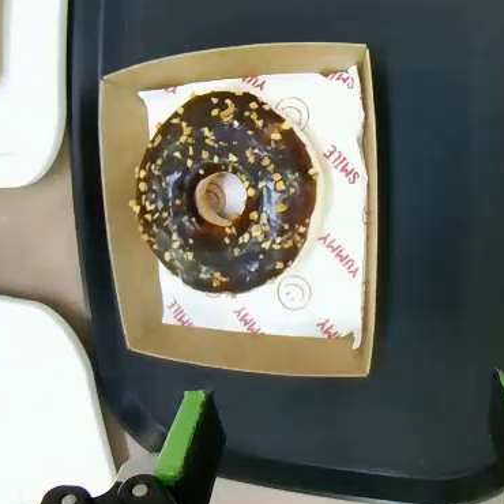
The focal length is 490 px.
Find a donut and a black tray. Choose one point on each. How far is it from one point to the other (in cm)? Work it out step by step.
Donut: pixel (219, 132), depth ≈ 21.8 cm
Black tray: pixel (465, 0), depth ≈ 20.4 cm
Difference in the image plane ≈ 13.0 cm
Depth difference = 21.8 − 20.4 = 1.4 cm
Straight-line distance = √(difference in the image plane² + depth difference²) = √(13.0² + 1.4²) = 13.1 cm
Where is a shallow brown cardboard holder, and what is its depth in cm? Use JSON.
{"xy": [255, 353], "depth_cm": 25.6}
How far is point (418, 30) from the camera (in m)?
0.213
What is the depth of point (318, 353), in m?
0.251
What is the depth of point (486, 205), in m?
0.223
